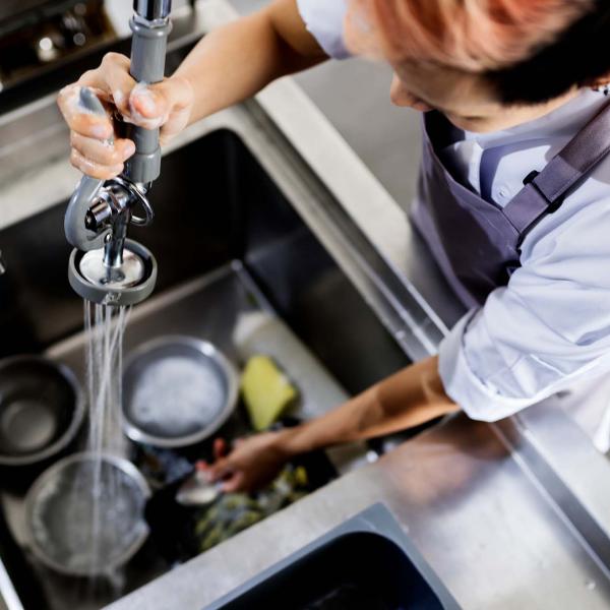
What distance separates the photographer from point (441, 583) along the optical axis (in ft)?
2.77

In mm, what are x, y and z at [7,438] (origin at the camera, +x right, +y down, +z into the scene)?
(-460, 207, 1323)

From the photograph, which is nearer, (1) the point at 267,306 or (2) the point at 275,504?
(2) the point at 275,504

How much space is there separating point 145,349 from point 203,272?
20cm

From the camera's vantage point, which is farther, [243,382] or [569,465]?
[243,382]

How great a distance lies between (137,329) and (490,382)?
73cm

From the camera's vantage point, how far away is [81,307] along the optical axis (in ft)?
4.58

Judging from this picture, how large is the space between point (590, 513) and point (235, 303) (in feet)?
2.45

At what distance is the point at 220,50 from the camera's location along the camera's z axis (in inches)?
39.8

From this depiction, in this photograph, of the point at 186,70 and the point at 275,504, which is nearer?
the point at 186,70

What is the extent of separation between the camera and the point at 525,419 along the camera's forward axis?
104cm

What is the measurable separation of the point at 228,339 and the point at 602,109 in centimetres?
84

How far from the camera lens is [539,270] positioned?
0.83m

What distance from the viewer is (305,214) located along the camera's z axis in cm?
123

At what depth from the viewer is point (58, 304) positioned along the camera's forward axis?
1370 mm

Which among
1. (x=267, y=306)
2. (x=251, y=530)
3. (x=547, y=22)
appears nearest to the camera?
(x=547, y=22)

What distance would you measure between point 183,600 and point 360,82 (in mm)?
857

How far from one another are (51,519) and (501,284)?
0.74 metres

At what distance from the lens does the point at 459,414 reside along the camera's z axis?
108 centimetres

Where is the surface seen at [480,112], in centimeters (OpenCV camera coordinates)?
(14, -15, 67)

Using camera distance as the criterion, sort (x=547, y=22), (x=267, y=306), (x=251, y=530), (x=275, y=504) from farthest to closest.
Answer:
(x=267, y=306) → (x=275, y=504) → (x=251, y=530) → (x=547, y=22)

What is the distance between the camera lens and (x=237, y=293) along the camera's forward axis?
5.00 ft

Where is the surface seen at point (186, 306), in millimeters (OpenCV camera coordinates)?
(-208, 3, 1500)
